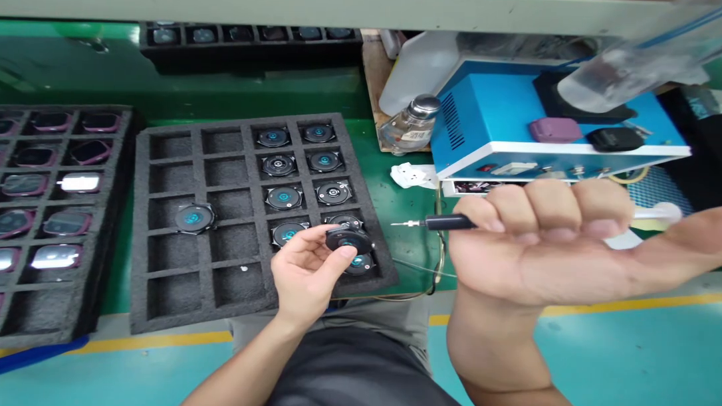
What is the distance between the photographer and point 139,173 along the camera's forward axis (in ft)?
0.842

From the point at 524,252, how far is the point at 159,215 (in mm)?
403

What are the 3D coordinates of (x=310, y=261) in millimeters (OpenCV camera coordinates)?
(-57, 88, 236)

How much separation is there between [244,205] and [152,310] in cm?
19.4

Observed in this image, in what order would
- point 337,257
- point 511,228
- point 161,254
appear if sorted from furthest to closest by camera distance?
point 161,254 → point 337,257 → point 511,228

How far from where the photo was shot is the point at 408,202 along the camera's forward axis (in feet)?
1.210

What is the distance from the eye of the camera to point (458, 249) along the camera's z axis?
0.187 m

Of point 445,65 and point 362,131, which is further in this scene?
point 362,131

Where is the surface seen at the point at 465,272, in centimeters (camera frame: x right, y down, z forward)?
(8.1, 7.3, 18.3)

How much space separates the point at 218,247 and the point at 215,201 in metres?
0.087

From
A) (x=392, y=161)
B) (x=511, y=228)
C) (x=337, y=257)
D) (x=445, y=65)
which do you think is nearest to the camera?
(x=511, y=228)

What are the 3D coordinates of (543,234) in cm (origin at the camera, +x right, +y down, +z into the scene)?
(10.8, 2.5, 14.7)

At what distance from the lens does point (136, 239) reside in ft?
0.749

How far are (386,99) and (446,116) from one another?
0.103 meters

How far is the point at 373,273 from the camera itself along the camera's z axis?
293mm

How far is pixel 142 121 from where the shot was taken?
31.4 centimetres

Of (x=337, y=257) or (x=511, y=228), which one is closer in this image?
(x=511, y=228)

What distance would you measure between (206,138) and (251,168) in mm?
110

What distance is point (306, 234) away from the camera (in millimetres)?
219

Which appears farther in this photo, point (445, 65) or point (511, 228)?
point (445, 65)

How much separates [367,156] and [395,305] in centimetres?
42.8

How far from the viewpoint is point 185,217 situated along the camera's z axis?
0.242 meters

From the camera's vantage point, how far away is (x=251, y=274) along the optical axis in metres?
0.261
